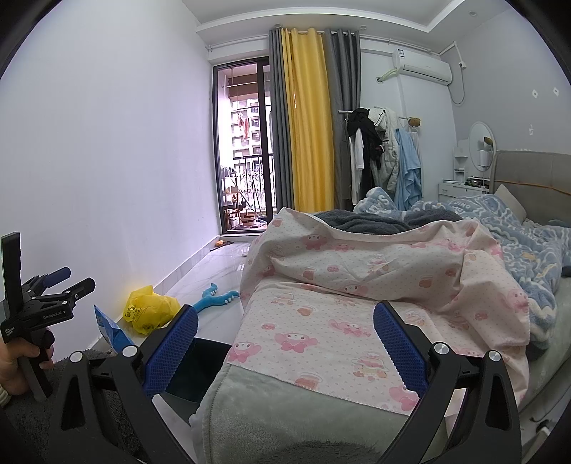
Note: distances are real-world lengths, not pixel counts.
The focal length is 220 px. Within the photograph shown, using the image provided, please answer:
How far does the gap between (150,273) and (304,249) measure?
3.885ft

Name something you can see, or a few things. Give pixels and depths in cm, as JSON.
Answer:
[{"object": "bed", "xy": [286, 421], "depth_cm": 20.4}, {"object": "bin", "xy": [200, 371], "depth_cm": 60.9}]

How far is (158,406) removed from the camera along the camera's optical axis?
1.780 feet

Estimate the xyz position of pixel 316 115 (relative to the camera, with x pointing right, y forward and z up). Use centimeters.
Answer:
(31.9, 195.8, 127.6)

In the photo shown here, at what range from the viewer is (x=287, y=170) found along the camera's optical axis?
2.10m

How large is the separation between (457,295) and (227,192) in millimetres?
2887

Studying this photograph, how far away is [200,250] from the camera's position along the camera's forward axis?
2051 millimetres

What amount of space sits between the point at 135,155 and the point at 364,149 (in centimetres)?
183.7

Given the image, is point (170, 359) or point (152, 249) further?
point (152, 249)

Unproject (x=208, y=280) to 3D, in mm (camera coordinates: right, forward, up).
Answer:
(-590, 1610, -304)

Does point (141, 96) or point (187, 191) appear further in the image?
point (187, 191)

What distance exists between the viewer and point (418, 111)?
190.8 cm

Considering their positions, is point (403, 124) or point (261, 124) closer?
point (403, 124)

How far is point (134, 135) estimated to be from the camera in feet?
3.42

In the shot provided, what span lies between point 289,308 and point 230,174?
277.2cm

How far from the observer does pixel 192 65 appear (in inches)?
62.57

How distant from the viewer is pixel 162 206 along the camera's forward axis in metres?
1.44

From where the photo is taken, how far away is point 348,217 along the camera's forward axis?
0.62m
